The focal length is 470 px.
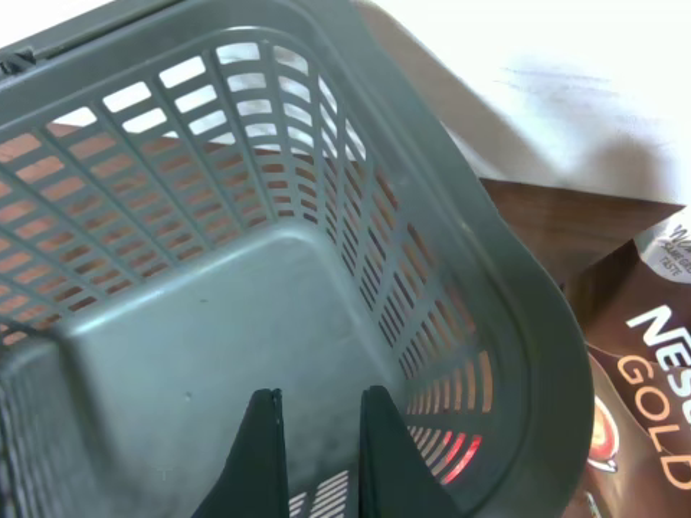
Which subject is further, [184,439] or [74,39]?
[184,439]

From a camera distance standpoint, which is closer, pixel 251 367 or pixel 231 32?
pixel 231 32

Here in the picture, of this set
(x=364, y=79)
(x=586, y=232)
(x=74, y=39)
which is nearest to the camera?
(x=364, y=79)

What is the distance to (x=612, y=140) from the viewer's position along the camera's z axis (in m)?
0.413

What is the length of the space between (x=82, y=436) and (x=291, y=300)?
0.221 meters

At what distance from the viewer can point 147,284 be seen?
0.448 meters

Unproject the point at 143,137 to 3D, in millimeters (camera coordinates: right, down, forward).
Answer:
(-136, -82, 309)

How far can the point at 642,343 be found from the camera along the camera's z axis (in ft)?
1.006

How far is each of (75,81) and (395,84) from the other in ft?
0.574

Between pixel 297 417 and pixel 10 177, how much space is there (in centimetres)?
27.9

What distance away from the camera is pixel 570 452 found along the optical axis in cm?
14.9

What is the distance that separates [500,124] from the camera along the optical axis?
42.3cm

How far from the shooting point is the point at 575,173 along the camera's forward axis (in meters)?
0.467

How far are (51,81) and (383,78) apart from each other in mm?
179

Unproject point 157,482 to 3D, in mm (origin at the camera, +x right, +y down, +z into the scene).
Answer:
(-159, 190, 390)

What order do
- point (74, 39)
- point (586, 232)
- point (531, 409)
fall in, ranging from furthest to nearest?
point (586, 232) → point (74, 39) → point (531, 409)

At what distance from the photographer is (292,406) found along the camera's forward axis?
40.7 cm

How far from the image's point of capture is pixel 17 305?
390mm

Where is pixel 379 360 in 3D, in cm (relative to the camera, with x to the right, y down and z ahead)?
(3.0, 8.9, 41.3)

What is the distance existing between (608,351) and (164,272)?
1.245ft

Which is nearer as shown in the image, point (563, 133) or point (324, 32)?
point (324, 32)

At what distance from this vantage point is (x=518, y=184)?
0.499 m

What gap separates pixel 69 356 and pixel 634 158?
556 mm
